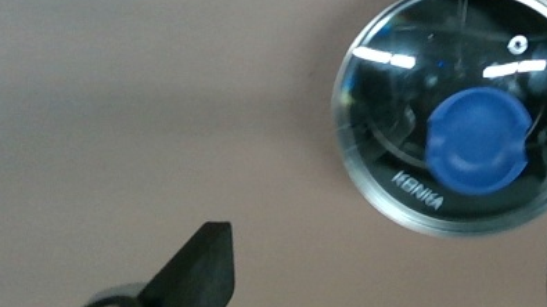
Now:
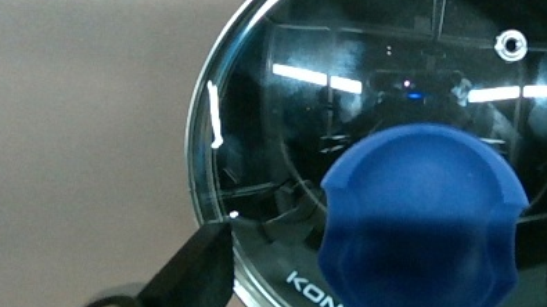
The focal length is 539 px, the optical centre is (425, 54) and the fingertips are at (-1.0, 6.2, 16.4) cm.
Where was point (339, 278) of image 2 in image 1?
[435, 165]
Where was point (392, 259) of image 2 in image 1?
[462, 154]
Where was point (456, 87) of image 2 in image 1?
[488, 67]
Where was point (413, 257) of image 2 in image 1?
[472, 157]
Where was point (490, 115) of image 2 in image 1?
[507, 82]
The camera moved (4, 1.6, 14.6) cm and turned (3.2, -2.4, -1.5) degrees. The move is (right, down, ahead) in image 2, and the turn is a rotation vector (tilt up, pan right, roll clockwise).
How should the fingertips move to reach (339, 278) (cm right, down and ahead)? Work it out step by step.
In image 1: (435, 165)
Lens distortion: small
Without the rotation = (435, 165) rotated by (-3.2, 2.4, 1.5) degrees = (455, 198)
Disparity in x = 455 - 339 = 116 px
Pixels from centre = 455 - 425 = 30 px
Depth = (focal length * move right - pixels from centre * move ahead) / disparity = (539 * 4 - 30 * 14.6) / 116 = (2156 - 438) / 116 = 1718 / 116 = 14.8 cm
Right of the camera = (x - centre x) * depth / focal length = (339 - 425) * 14.8 / 539 = -2.4 cm
Down from the camera = (y - centre y) * depth / focal length = (278 - 54) * 14.8 / 539 = 6.2 cm
Offset = (right, down, depth) - fingertips = (-2.4, 6.2, 14.8) - (-1.0, 6.2, 16.4) = (-1.4, 0.0, -1.6) cm
Would the fingertips close on that exact spot? yes
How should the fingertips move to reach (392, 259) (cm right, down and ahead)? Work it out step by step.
In image 1: (462, 154)
Lens distortion: small
Without the rotation = (462, 154) rotated by (-3.2, 2.4, 1.5) degrees = (482, 187)
Disparity in x = 482 - 392 = 90 px
Pixels from centre = 482 - 425 = 57 px
Depth = (focal length * move right - pixels from centre * move ahead) / disparity = (539 * 4 - 57 * 14.6) / 90 = (2156 - 832.2) / 90 = 1323.8 / 90 = 14.7 cm
Right of the camera = (x - centre x) * depth / focal length = (392 - 425) * 14.7 / 539 = -0.9 cm
Down from the camera = (y - centre y) * depth / focal length = (259 - 54) * 14.7 / 539 = 5.6 cm
Offset = (right, down, depth) - fingertips = (-0.9, 5.6, 14.7) - (-1.0, 6.2, 16.4) = (0.1, -0.6, -1.7) cm
Would the fingertips close on that exact spot? yes
